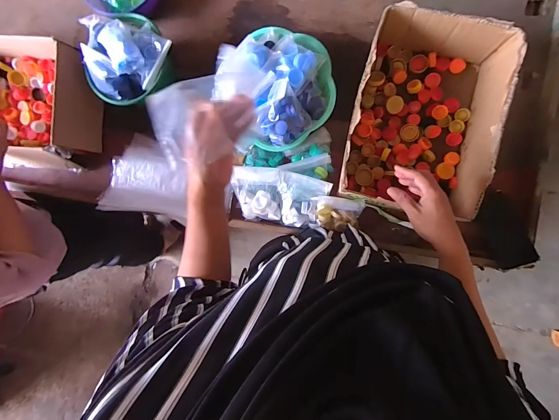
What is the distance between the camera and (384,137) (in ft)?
2.156

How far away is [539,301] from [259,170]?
1545 millimetres

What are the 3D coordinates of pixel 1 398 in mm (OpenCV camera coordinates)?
(-1556, 1055, 1592)

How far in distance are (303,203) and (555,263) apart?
1.443m

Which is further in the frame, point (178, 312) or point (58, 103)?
point (58, 103)

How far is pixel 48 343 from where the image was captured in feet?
5.248

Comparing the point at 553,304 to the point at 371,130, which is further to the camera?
the point at 553,304

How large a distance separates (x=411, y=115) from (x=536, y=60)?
0.953ft

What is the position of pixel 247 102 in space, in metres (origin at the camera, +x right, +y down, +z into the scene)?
(-0.044, -0.146, 0.387)

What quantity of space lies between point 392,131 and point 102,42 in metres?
0.683

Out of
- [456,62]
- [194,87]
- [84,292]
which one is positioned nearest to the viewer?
[194,87]

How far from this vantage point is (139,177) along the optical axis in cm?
74.2

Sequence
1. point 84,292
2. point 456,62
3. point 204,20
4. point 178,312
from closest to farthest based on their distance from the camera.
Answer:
1. point 178,312
2. point 456,62
3. point 204,20
4. point 84,292

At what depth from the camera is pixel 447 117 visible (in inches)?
25.22

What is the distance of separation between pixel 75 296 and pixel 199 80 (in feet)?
5.472

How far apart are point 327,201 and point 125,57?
1.726 feet

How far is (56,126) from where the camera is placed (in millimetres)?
649

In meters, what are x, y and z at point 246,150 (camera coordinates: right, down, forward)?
(-0.076, -0.138, 0.661)

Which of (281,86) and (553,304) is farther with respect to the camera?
(553,304)

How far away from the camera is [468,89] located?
2.083 feet

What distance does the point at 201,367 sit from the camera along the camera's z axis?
0.238 m

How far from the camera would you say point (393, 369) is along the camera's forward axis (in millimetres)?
220

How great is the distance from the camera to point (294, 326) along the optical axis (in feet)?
0.800
